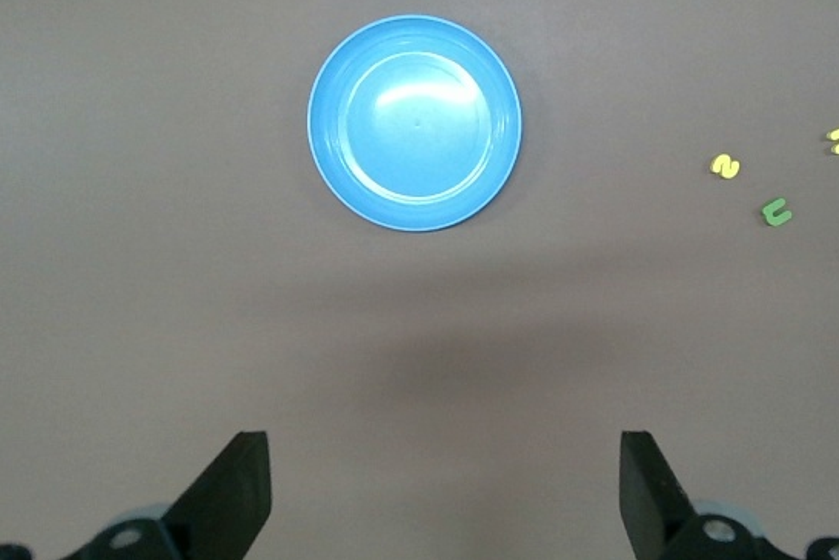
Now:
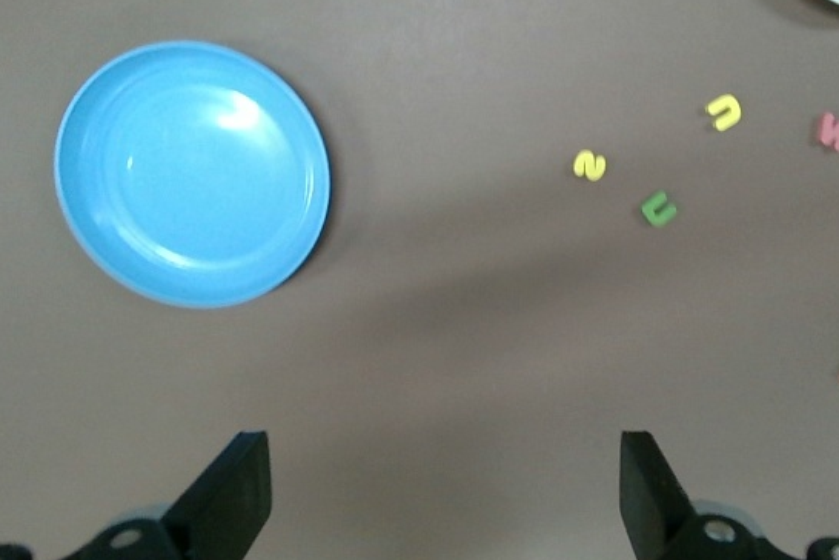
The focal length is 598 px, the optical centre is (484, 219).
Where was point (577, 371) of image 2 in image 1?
[685, 341]
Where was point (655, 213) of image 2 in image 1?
[773, 215]
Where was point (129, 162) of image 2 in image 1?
[359, 107]
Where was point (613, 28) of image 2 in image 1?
[762, 58]
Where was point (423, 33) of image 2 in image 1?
[609, 39]
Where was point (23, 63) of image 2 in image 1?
[295, 17]
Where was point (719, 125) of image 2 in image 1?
[838, 150]
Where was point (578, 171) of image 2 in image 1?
[715, 169]
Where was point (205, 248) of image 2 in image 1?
[403, 185]
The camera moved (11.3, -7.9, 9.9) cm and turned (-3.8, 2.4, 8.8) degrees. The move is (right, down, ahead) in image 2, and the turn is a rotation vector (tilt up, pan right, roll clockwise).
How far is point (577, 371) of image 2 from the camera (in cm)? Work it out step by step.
In image 1: (685, 341)
Lens distortion: small
With the camera's turn undone = (685, 341) rotated by (3.8, -2.4, -8.8) degrees = (669, 270)
Disparity in y = 270 - 371 = -101 px
Pixels from centre = 270 - 219 = 51 px
Depth = (focal length × move down - pixels from centre × move ahead) / disparity = (598 × (-7.9) - 51 × 9.9) / (-101) = (-4724.2 - 504.9) / (-101) = -5229.1 / (-101) = 51.8 cm
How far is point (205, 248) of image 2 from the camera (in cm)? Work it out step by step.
In image 1: (403, 185)
Lens distortion: small
With the camera's turn undone = (403, 185) rotated by (3.8, -2.4, -8.8) degrees = (370, 160)
Disparity in x = 370 - 205 = 165 px
Pixels from centre = 370 - 484 = -114 px
Depth = (focal length × move right - pixels from centre × move ahead) / disparity = (598 × 11.3 - (-114) × 9.9) / 165 = (6757.4 - (-1128.6)) / 165 = 7886 / 165 = 47.8 cm
